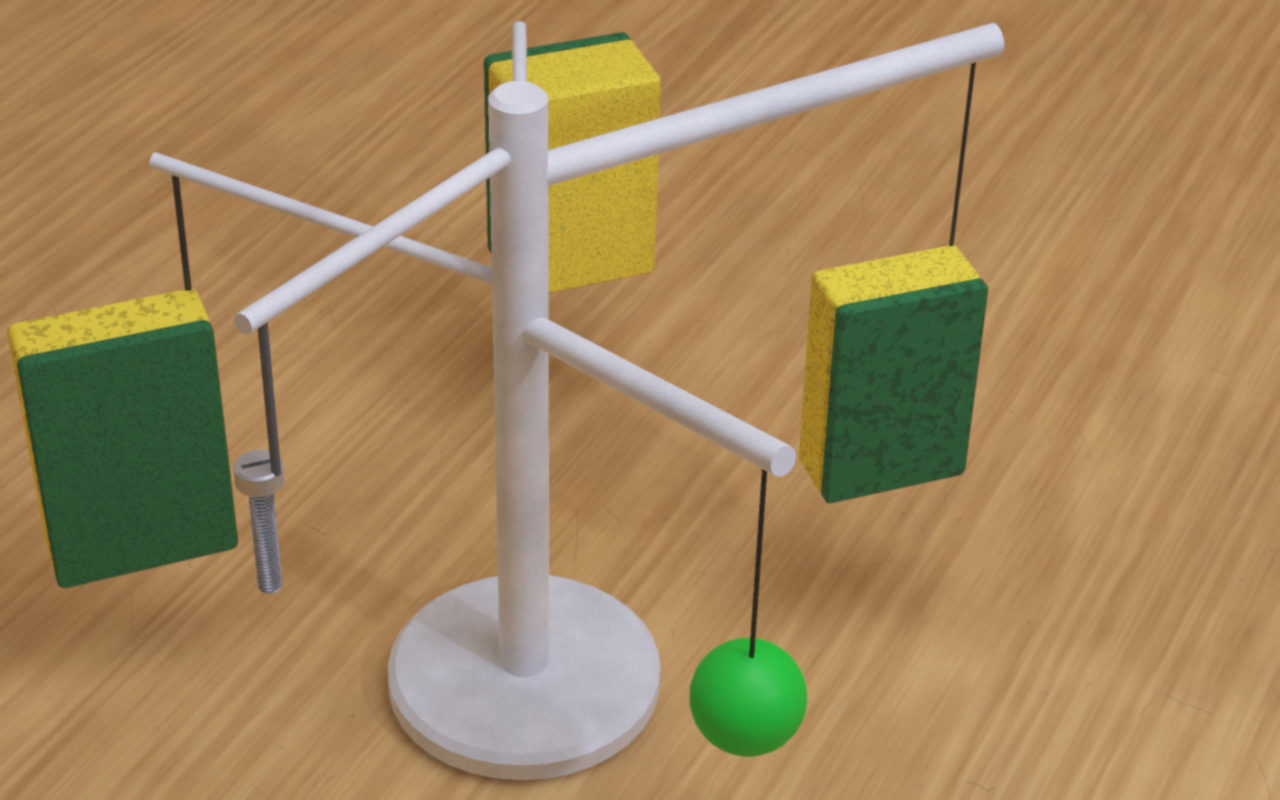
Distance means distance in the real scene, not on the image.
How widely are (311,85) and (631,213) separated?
35.7cm

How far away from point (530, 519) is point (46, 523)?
176mm

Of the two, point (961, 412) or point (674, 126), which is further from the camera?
point (961, 412)

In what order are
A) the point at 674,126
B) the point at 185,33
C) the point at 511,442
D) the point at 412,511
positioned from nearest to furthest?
1. the point at 674,126
2. the point at 511,442
3. the point at 412,511
4. the point at 185,33

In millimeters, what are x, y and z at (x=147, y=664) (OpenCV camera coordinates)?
(-195, 104, 943)

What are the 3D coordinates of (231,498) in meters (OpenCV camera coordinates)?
(-0.153, 0.037, 0.894)

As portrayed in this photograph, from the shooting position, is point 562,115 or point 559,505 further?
point 559,505

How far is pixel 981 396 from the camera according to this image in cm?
109.2

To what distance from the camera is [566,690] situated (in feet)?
3.007

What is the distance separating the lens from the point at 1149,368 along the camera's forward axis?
1.112 m

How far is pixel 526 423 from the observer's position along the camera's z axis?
33.28 inches

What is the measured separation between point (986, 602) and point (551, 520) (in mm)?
186

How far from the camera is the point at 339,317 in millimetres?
1130

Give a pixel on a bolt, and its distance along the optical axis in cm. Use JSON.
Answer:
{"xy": [263, 514], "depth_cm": 74.4}

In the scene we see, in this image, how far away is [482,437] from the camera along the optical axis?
41.75 inches

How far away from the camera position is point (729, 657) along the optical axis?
0.790 m

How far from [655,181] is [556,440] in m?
0.133

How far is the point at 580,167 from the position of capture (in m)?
0.793
